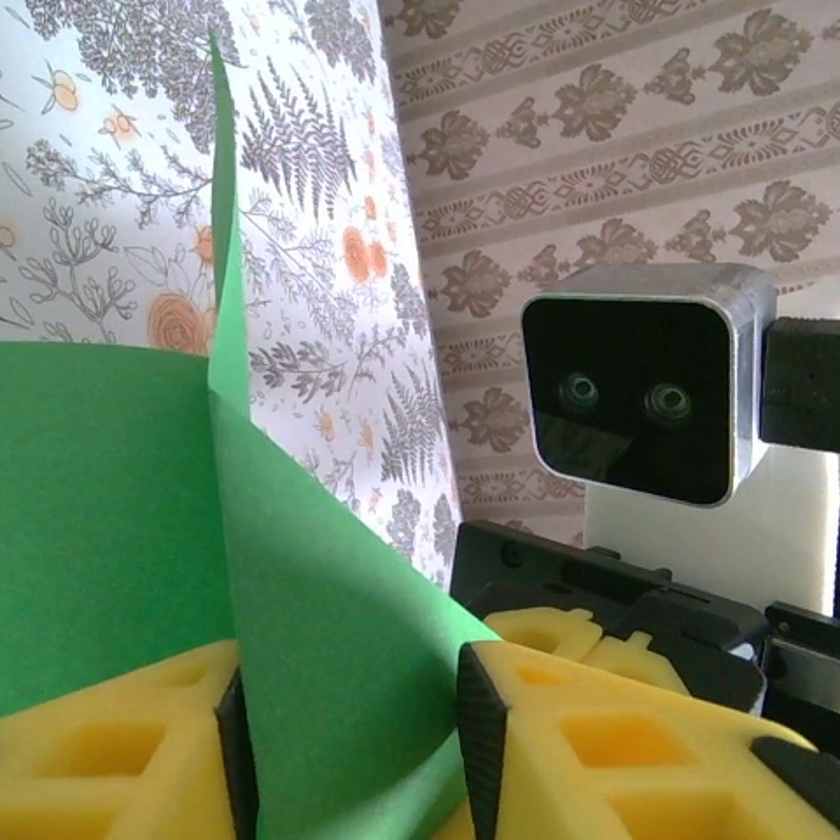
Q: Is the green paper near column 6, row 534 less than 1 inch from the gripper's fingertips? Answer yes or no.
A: no
